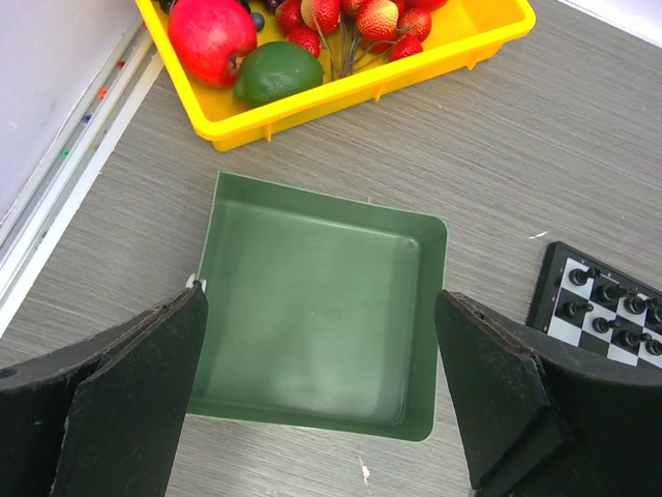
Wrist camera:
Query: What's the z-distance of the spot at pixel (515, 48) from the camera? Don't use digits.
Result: Forty-eight centimetres.
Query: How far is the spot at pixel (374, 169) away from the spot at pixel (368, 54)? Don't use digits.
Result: Thirteen centimetres.
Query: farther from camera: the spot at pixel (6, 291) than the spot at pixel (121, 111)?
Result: No.
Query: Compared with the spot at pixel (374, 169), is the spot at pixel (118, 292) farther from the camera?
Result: No.
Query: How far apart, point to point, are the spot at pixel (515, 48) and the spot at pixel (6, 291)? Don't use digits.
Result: Fifty-eight centimetres.
